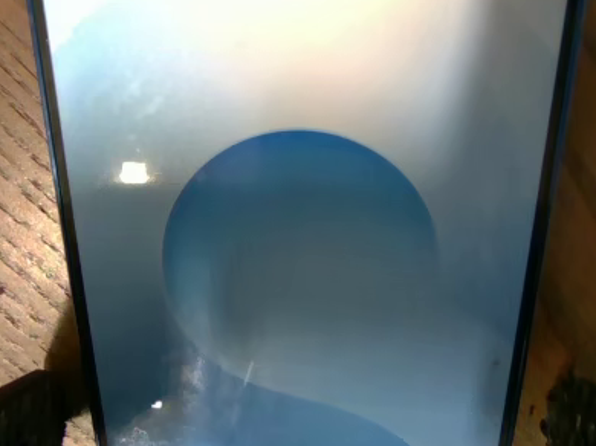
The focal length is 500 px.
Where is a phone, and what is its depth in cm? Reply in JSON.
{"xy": [307, 95], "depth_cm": 6.9}
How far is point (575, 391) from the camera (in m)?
0.086
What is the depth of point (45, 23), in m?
0.067
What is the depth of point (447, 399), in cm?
8.6
